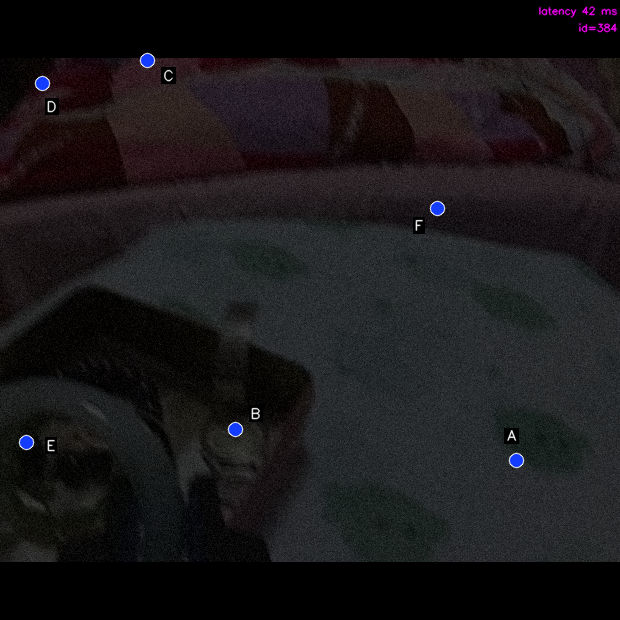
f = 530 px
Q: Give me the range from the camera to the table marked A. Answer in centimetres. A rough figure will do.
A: 27 cm
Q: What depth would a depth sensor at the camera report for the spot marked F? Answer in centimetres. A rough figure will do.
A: 97 cm
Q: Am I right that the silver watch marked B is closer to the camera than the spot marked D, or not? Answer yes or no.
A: Yes
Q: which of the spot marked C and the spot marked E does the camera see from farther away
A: The spot marked C
